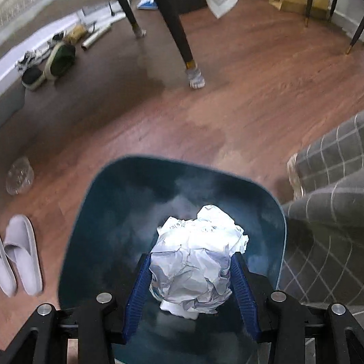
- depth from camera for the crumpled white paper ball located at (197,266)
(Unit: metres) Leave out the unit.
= 0.111
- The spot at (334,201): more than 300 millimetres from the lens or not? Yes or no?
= No
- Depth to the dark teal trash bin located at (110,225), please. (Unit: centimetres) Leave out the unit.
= 28.2
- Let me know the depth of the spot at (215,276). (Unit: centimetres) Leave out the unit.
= 10.7
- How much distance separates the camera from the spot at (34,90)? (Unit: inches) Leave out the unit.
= 33.5
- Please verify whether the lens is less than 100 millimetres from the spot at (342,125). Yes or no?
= No
